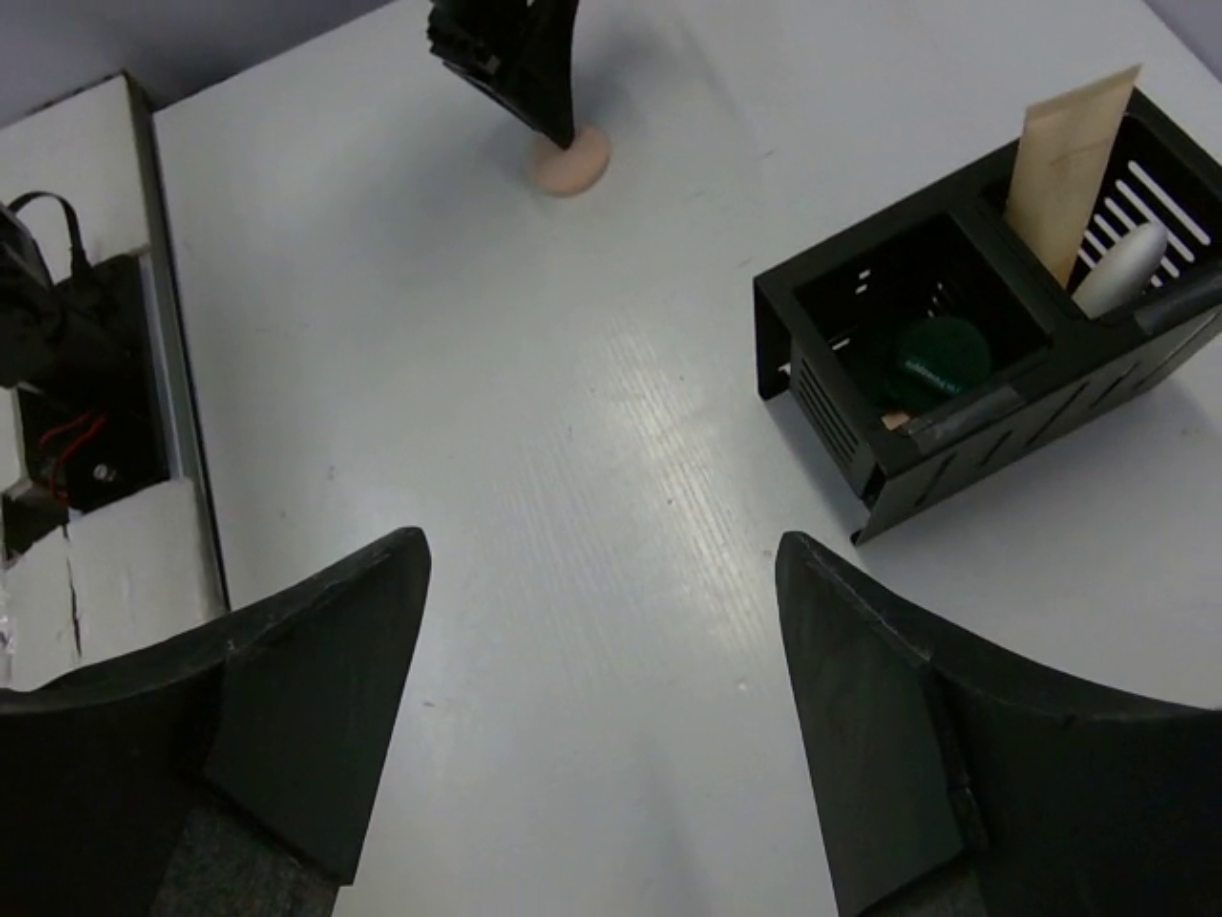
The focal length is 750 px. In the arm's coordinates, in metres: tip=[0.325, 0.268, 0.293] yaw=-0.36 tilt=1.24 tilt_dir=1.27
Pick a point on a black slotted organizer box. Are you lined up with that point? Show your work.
Black slotted organizer box: pixel (940, 253)
Spot straight below the gripper: (701, 670)
Error right in the picture ≈ 0.123 m
Error up in the picture ≈ 0.175 m
Picture right, in the arm's axes = (cos(yaw), sin(yaw)) = (cos(-0.36), sin(-0.36)) = (0.936, -0.352)
Picture up, in the arm's axes = (-sin(yaw), cos(yaw)) = (0.352, 0.936)
Move = error right × picture right + error up × picture up = 0.123 × (0.936, -0.352) + 0.175 × (0.352, 0.936) = (0.177, 0.121) m
Target = tip + move = (0.325, 0.268) + (0.177, 0.121) = (0.502, 0.389) m
Length of the move = √(0.177² + 0.121²) = 0.214 m
Lined up (within 0.02 m)? 0.214 ≥ 0.02, so no
